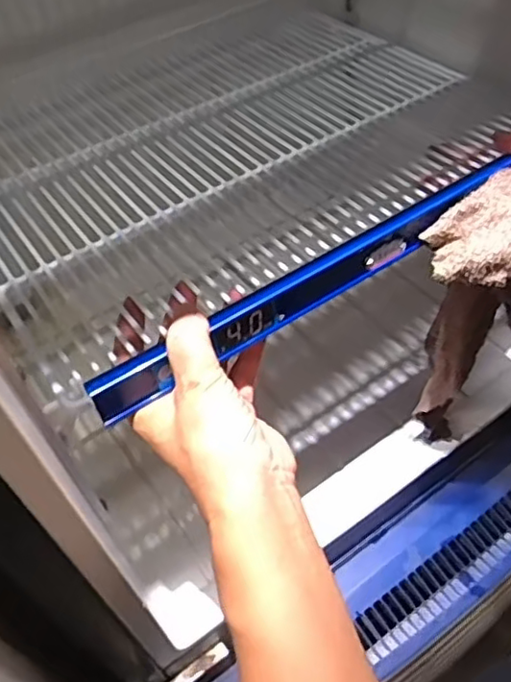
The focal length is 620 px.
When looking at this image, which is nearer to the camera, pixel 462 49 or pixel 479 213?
pixel 479 213

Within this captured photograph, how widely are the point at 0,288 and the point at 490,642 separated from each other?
72.6 centimetres

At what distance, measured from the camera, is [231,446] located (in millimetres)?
312

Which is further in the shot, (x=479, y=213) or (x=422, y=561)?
(x=422, y=561)

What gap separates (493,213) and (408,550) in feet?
1.059

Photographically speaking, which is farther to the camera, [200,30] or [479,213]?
[200,30]

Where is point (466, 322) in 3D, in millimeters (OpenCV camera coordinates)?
(153, -13, 443)

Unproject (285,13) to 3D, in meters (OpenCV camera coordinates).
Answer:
(0.033, -0.344, 0.661)

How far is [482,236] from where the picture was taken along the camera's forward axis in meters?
0.379

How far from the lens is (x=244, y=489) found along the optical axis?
0.306 m

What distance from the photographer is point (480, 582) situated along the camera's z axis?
54.0cm

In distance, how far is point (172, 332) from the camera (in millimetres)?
328

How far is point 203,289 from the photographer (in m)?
0.394

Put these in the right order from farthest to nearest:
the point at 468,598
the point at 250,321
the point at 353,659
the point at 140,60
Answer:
the point at 140,60 > the point at 468,598 > the point at 250,321 > the point at 353,659

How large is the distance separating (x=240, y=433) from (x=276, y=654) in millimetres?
103

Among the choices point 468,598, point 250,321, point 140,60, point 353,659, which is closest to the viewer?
point 353,659

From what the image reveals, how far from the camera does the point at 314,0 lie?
0.650 m

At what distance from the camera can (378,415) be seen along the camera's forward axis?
1.927 feet

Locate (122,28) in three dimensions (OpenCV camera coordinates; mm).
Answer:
(-125, -296, 605)

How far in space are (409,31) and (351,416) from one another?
1.208 ft

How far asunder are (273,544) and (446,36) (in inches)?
19.20

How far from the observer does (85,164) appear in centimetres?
49.9

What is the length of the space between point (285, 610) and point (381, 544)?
296 millimetres
